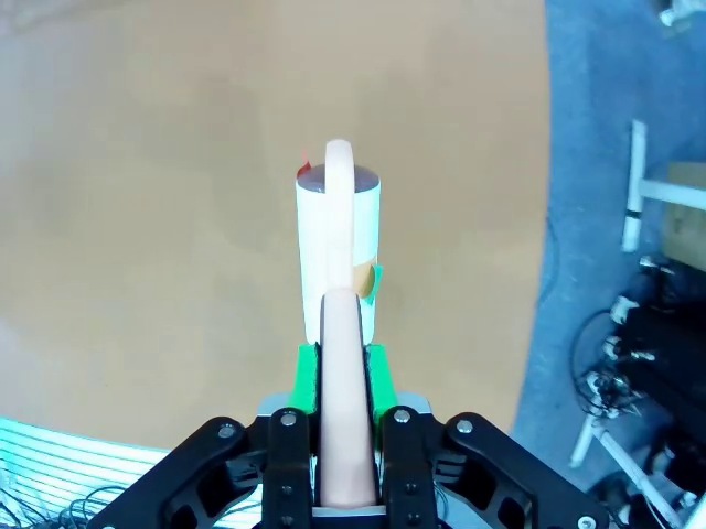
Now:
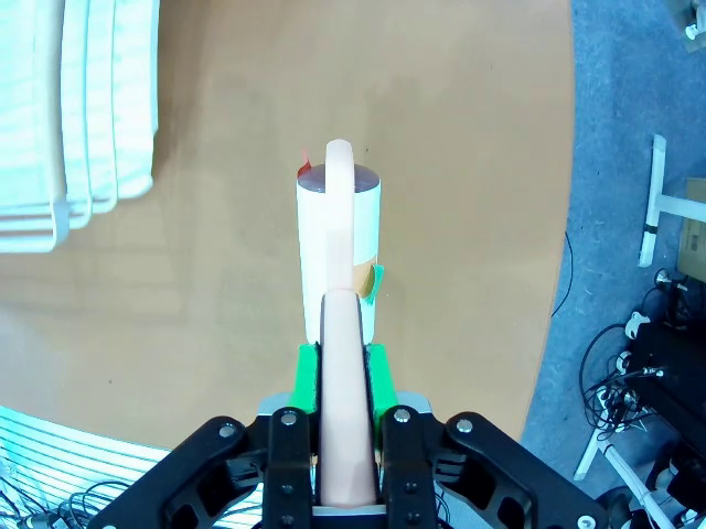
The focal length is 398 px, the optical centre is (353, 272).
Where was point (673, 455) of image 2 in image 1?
[668, 438]
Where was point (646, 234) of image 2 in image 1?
[629, 219]
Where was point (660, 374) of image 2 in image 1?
[651, 358]
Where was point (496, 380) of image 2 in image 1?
[485, 367]
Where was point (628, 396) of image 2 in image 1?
[619, 381]
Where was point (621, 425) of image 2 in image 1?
[615, 411]
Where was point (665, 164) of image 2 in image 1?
[646, 150]
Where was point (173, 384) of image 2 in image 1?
[166, 386]
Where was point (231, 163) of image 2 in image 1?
[214, 165]
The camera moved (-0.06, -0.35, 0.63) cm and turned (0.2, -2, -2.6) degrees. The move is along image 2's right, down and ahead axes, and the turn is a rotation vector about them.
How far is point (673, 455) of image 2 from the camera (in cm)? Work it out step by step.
Same point in image 1: (668, 438)
Lens distortion: too large to triangulate
Depth ~ 131.1 cm
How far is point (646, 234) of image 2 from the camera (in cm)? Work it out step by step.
Same point in image 1: (629, 219)
Lens distortion: too large to triangulate
Depth ~ 112.5 cm
